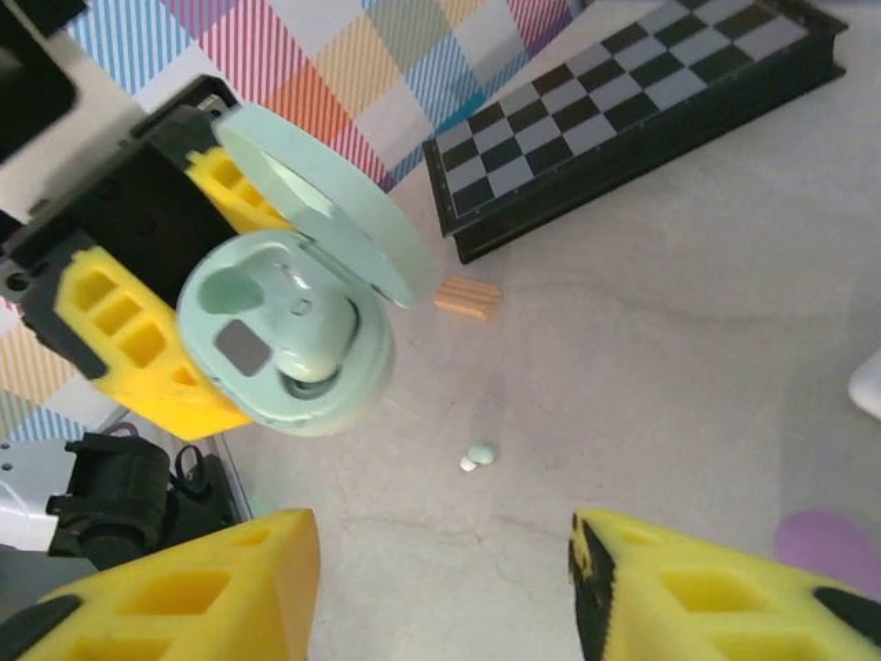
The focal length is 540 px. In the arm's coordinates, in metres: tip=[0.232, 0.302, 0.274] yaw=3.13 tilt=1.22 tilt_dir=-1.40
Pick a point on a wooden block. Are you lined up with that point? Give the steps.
Wooden block: pixel (465, 296)
Where the gripper would land if lowered straight down: below the image
Gap right in the image ~ -0.093 m
Gap up in the image ~ 0.313 m
Image right, in the arm's axes = (cos(yaw), sin(yaw)) = (cos(3.13), sin(3.13)) = (-1.000, 0.012)
Image up, in the arm's axes = (-sin(yaw), cos(yaw)) = (-0.012, -1.000)
Move = gap right * image right + gap up * image up = -0.093 * (-1.000, 0.012) + 0.313 * (-0.012, -1.000) = (0.089, -0.314) m
New position = tip + move = (0.232, 0.302) + (0.089, -0.314) = (0.321, -0.012) m
Distance to move = sqrt(0.089**2 + (-0.314)**2) = 0.326 m
Lined up (within 0.02 m)? 0.326 >= 0.02, so no
